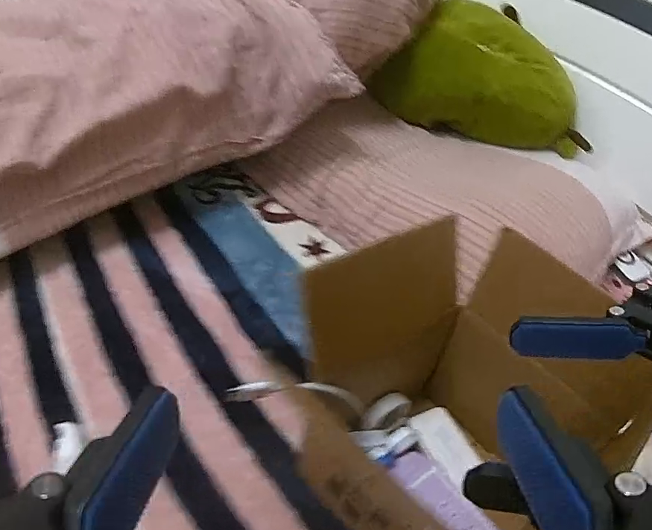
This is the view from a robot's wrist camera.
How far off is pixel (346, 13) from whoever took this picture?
It's roughly 51.7 cm from the lens.
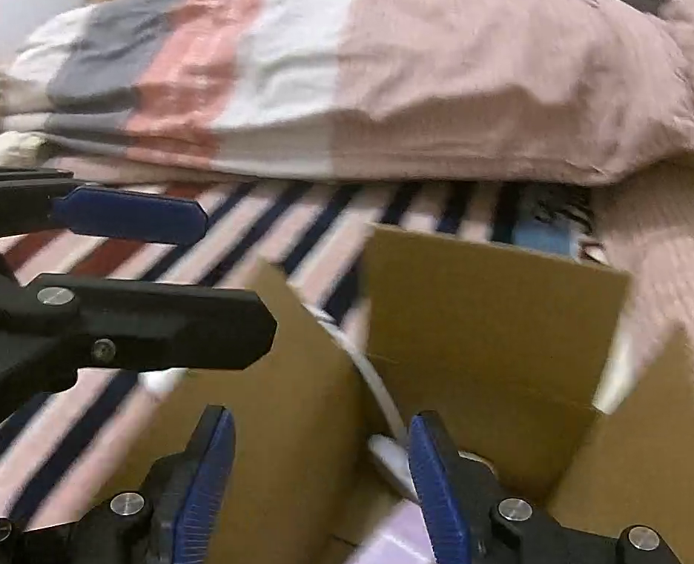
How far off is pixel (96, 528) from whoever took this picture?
It's roughly 6.2 cm from the lens.
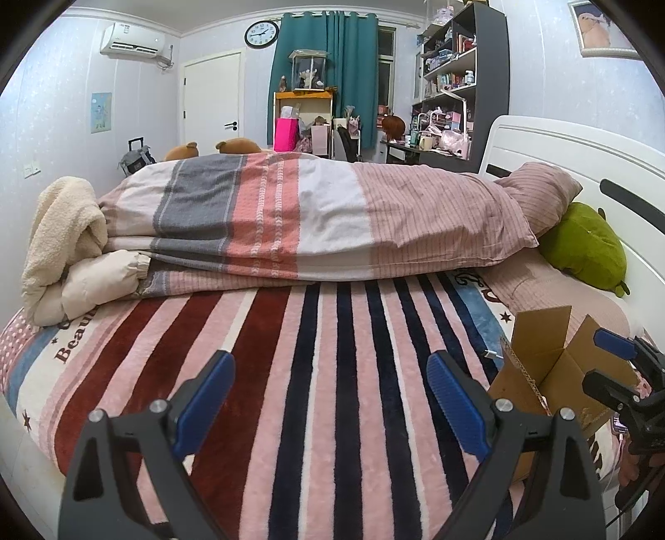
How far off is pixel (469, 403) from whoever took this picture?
It's roughly 7.0 cm from the lens.
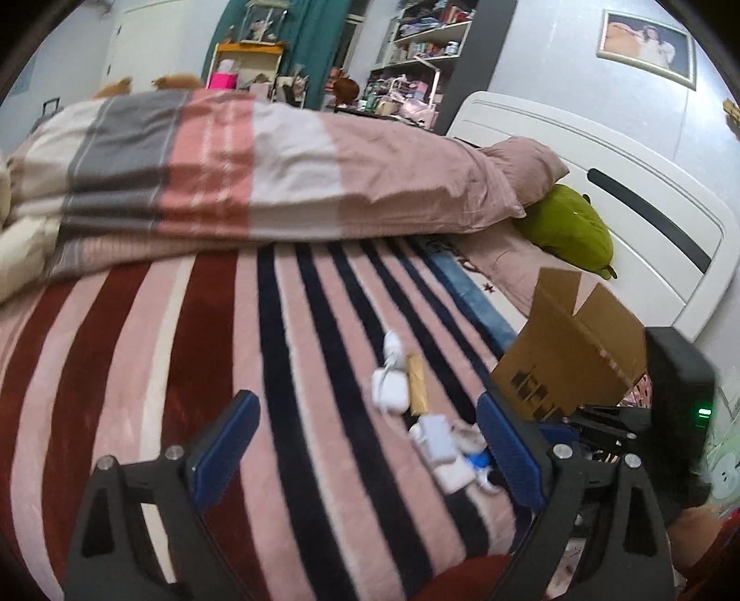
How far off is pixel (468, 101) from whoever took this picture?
It's roughly 115.3 cm from the lens.
